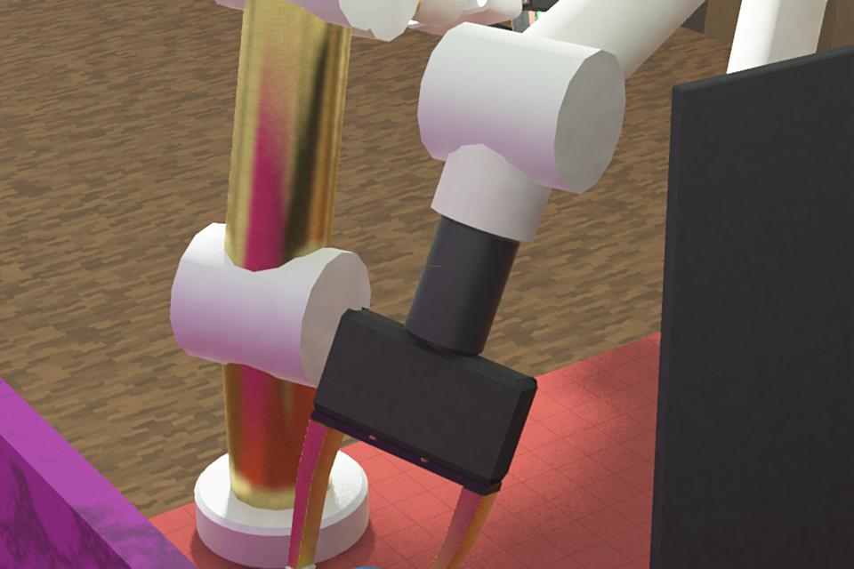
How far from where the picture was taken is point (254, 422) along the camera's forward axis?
1.334 meters

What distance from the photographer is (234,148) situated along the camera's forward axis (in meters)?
1.291

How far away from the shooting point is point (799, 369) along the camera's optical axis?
978 mm

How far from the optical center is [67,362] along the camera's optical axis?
3.124 meters

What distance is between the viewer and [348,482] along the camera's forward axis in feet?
4.576

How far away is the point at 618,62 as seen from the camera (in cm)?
108.9

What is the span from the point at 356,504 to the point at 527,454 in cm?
17.5

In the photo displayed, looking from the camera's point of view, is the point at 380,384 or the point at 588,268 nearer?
the point at 380,384

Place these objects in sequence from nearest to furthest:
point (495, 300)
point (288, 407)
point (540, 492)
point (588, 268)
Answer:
1. point (495, 300)
2. point (288, 407)
3. point (540, 492)
4. point (588, 268)

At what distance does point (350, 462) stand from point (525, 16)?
440 mm

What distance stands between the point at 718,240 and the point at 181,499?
1.936m

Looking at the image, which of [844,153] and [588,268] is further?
[588,268]

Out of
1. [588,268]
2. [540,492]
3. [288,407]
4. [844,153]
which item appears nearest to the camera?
[844,153]

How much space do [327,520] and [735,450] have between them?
44.5 cm

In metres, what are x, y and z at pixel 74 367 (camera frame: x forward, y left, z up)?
(3.108, 0.564, -0.133)

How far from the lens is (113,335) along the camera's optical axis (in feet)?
10.512

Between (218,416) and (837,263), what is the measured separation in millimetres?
2081

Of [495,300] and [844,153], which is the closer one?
[844,153]

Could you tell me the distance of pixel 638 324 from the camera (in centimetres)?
321.9

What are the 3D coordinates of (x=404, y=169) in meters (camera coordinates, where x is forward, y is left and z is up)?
(3.810, 0.044, 0.226)

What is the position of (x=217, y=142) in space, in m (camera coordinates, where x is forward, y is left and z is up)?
(3.943, 0.425, 0.288)

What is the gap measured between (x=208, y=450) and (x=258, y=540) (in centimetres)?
154.8

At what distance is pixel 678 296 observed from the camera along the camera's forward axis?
0.916 m
